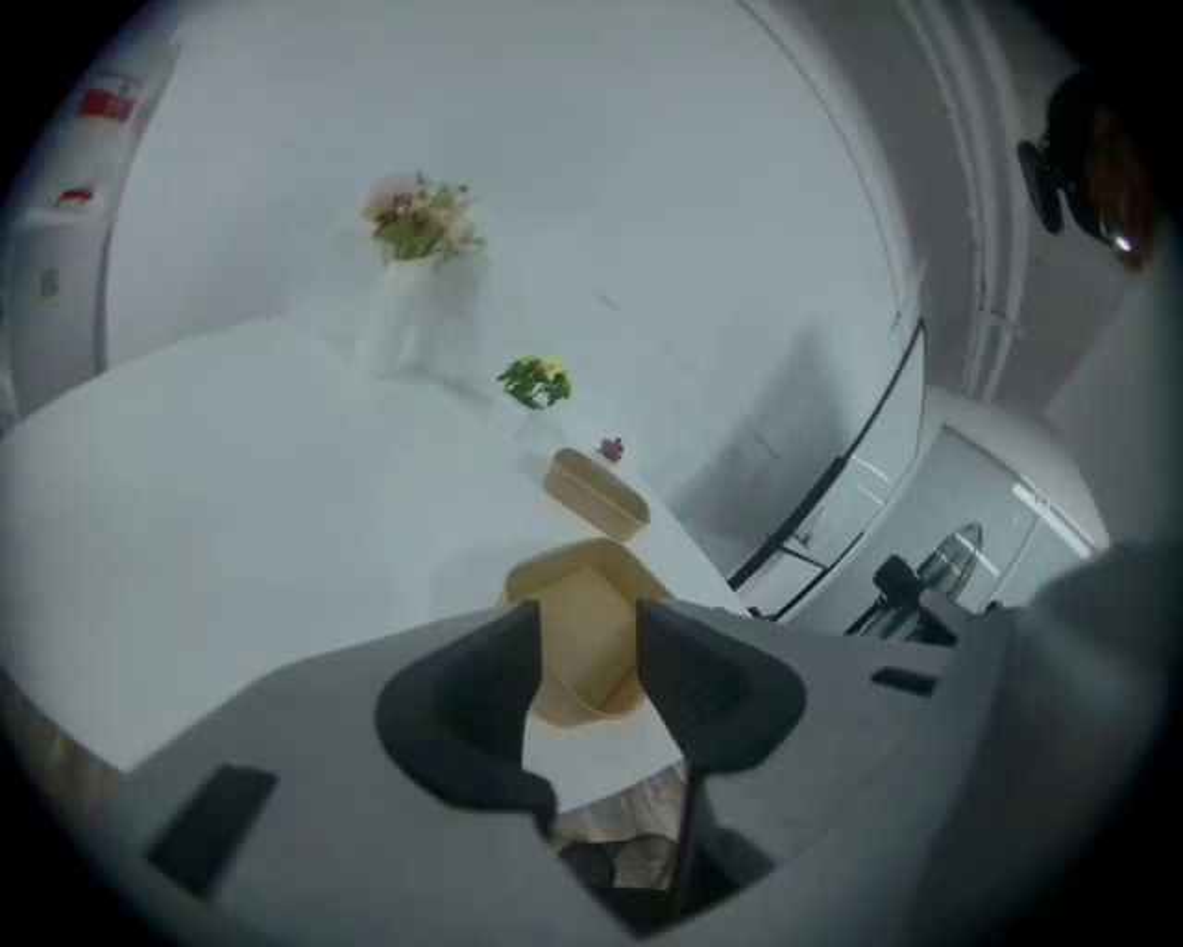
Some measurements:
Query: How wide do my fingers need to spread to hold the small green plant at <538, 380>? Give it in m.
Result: 0.103 m
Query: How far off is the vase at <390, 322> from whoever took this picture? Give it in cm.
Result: 33.3 cm
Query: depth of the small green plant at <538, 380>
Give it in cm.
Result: 42.8 cm
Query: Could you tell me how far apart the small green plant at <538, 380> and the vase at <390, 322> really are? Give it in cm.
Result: 24.7 cm
